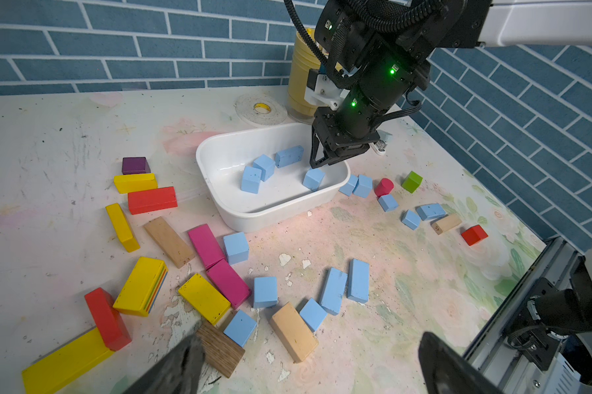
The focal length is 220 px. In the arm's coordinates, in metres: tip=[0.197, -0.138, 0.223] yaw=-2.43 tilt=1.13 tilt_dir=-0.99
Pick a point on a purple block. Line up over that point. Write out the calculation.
Purple block: at (136, 165)
Where the gripper would land: (260, 369)
Error right in the picture ~ -0.219 m
Error up in the picture ~ 0.236 m
Picture right, in the arm's axes = (cos(yaw), sin(yaw)) = (cos(-2.43), sin(-2.43)) = (-0.757, -0.653)
Picture up, in the arm's axes = (-sin(yaw), cos(yaw)) = (0.653, -0.757)
Move = error right * picture right + error up * picture up = -0.219 * (-0.757, -0.653) + 0.236 * (0.653, -0.757) = (0.320, -0.036) m
New position = tip + move = (0.197, -0.138) + (0.320, -0.036) = (0.517, -0.174) m
Length of the move = sqrt(0.320**2 + (-0.036)**2) = 0.322 m
Lined up before moving (within 0.02 m)? 0.322 >= 0.02, so no
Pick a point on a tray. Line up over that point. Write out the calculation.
Tray: at (273, 218)
Where the gripper would land: (260, 369)
Error right in the picture ~ -0.005 m, after correcting for the viewing angle (in raw pixels, the point is right of the landing spot)
Error up in the picture ~ 0.185 m
Picture right, in the arm's axes = (cos(yaw), sin(yaw)) = (cos(-2.43), sin(-2.43)) = (-0.757, -0.653)
Picture up, in the arm's axes = (-sin(yaw), cos(yaw)) = (0.653, -0.757)
Move = error right * picture right + error up * picture up = -0.005 * (-0.757, -0.653) + 0.185 * (0.653, -0.757) = (0.125, -0.137) m
New position = tip + move = (0.197, -0.138) + (0.125, -0.137) = (0.322, -0.275) m
Length of the move = sqrt(0.125**2 + (-0.137)**2) = 0.185 m
Lined up before moving (within 0.02 m)? 0.185 >= 0.02, so no
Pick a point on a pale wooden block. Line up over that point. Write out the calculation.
Pale wooden block: at (295, 332)
Where the gripper would land: (260, 369)
Error right in the picture ~ 0.035 m
Error up in the picture ~ 0.033 m
Picture right, in the arm's axes = (cos(yaw), sin(yaw)) = (cos(-2.43), sin(-2.43)) = (-0.757, -0.653)
Picture up, in the arm's axes = (-sin(yaw), cos(yaw)) = (0.653, -0.757)
Move = error right * picture right + error up * picture up = 0.035 * (-0.757, -0.653) + 0.033 * (0.653, -0.757) = (-0.005, -0.048) m
New position = tip + move = (0.197, -0.138) + (-0.005, -0.048) = (0.192, -0.186) m
Length of the move = sqrt((-0.005)**2 + (-0.048)**2) = 0.048 m
Lined up before moving (within 0.02 m)? 0.048 >= 0.02, so no
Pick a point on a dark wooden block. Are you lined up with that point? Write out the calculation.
Dark wooden block: at (219, 348)
Where the gripper would land: (260, 369)
Error right in the picture ~ -0.049 m
Error up in the picture ~ 0.017 m
Picture right, in the arm's axes = (cos(yaw), sin(yaw)) = (cos(-2.43), sin(-2.43)) = (-0.757, -0.653)
Picture up, in the arm's axes = (-sin(yaw), cos(yaw)) = (0.653, -0.757)
Move = error right * picture right + error up * picture up = -0.049 * (-0.757, -0.653) + 0.017 * (0.653, -0.757) = (0.048, 0.019) m
New position = tip + move = (0.197, -0.138) + (0.048, 0.019) = (0.245, -0.119) m
Length of the move = sqrt(0.048**2 + 0.019**2) = 0.052 m
Lined up (within 0.02 m)? 0.052 >= 0.02, so no
